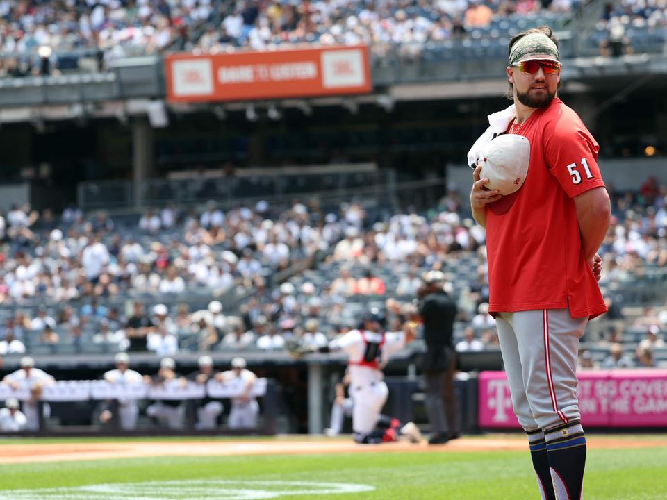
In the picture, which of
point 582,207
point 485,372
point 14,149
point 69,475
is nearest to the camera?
point 582,207

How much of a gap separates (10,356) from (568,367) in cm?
1965

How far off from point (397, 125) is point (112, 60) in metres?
7.78

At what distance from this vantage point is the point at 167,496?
7.91 metres

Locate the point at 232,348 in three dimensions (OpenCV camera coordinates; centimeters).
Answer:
(-173, 168, 2253)

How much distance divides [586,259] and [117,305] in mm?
21221

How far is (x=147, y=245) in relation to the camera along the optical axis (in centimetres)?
2904

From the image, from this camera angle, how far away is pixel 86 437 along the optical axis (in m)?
19.3

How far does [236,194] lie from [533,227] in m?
26.4

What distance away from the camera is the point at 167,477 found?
9.89m

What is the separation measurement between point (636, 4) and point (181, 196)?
11430 millimetres

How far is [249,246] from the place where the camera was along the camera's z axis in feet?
91.0

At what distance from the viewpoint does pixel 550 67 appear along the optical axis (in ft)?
16.8

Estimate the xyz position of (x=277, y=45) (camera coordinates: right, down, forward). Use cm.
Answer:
(-130, -474, 3047)

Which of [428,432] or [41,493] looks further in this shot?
[428,432]

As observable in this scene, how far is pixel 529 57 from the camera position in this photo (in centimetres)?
510

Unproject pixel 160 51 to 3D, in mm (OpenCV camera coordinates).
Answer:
(-4137, -4753, 31497)

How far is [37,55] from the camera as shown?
1275 inches

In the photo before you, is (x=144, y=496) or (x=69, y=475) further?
(x=69, y=475)

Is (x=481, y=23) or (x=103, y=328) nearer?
(x=103, y=328)

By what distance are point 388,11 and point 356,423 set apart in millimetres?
16882

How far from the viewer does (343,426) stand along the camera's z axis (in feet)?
63.8

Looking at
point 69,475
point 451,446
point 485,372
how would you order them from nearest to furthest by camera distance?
point 69,475 < point 451,446 < point 485,372
